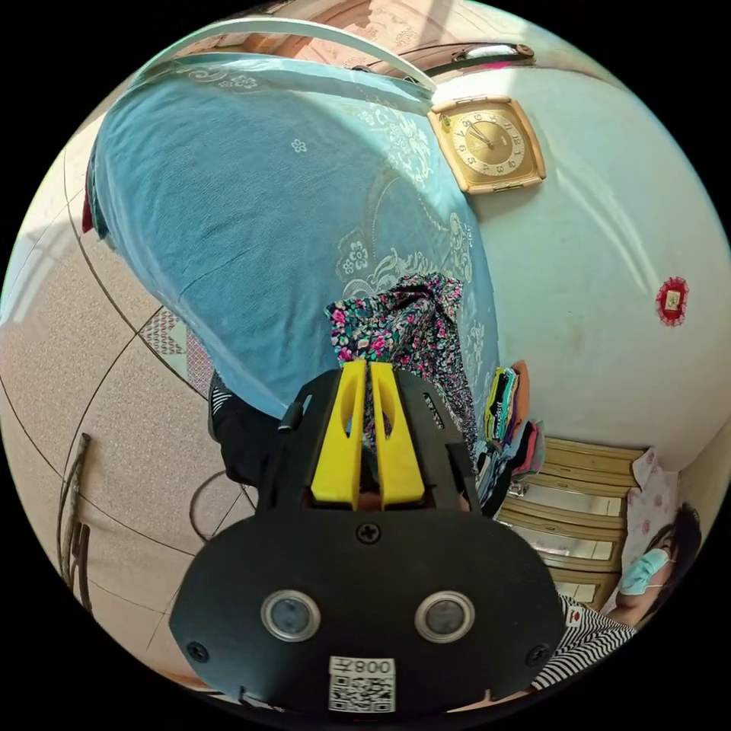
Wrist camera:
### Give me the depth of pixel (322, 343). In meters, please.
Depth: 0.256 m.

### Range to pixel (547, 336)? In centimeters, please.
97.3 cm from the camera.

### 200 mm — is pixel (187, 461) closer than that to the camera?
No

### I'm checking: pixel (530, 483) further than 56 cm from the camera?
Yes

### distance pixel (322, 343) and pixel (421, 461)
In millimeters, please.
Estimated: 209 mm.

